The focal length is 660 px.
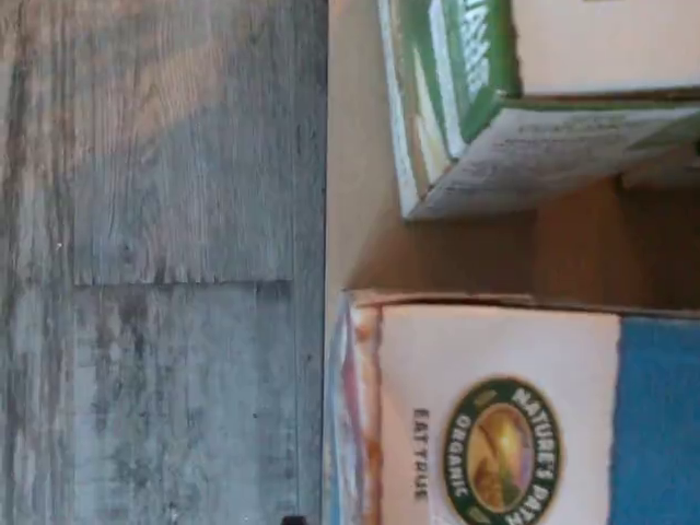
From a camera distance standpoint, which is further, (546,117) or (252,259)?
(252,259)

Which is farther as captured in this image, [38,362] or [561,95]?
[38,362]

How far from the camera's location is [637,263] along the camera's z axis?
31.9 centimetres

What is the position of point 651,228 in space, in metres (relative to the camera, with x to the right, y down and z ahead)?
(0.141, -0.022, 0.320)

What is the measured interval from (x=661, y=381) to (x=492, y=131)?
0.057 m

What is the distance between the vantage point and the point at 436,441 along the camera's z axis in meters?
0.118

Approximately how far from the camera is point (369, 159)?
1.051 feet

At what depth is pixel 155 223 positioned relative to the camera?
1.319 feet

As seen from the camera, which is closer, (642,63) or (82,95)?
(642,63)

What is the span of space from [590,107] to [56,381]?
14.58 inches

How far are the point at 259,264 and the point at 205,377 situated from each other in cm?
7.6

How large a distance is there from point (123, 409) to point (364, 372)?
0.321 m

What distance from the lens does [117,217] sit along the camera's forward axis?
1.320ft

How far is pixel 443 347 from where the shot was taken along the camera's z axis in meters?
0.117

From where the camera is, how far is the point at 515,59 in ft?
0.381

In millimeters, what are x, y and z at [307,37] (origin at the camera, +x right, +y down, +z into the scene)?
(-32, -145, 405)

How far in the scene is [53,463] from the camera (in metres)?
0.398

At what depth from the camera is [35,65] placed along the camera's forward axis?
409 millimetres

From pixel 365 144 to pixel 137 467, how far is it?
237 mm

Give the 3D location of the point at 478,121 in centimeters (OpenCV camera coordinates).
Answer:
(2.4, -3.1, 13.3)
